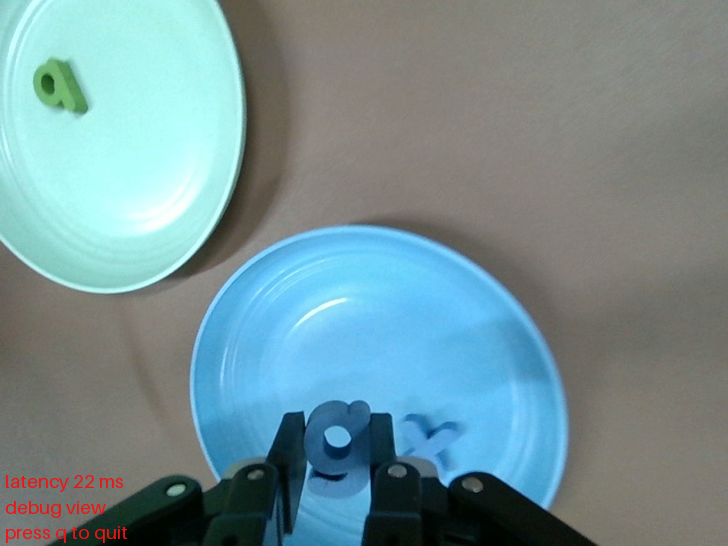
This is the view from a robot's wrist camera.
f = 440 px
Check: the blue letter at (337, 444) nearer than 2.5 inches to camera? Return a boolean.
false
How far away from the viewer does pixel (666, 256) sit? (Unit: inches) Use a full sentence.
The z-distance from the camera to pixel (666, 256) is 8.2 inches.
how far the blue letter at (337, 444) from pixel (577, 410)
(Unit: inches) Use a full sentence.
The distance of the blue letter at (337, 444) from pixel (577, 410) is about 5.7 inches.
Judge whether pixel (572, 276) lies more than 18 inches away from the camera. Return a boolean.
false
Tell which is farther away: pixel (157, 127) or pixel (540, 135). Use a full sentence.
Of pixel (157, 127) and pixel (540, 135), the one farther from the camera is pixel (157, 127).
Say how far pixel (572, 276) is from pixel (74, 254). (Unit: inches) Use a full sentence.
In the real scene, pixel (572, 276) and pixel (74, 254) are separated by 11.8 inches, point to point.
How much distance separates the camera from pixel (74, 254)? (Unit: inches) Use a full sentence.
The range from the camera to pixel (74, 254) is 11.2 inches.
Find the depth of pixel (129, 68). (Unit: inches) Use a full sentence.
The camera is separated from pixel (129, 68) by 10.3 inches.
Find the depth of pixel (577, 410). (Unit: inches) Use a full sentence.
Seen from the camera, pixel (577, 410) lies at a depth of 9.1 inches.
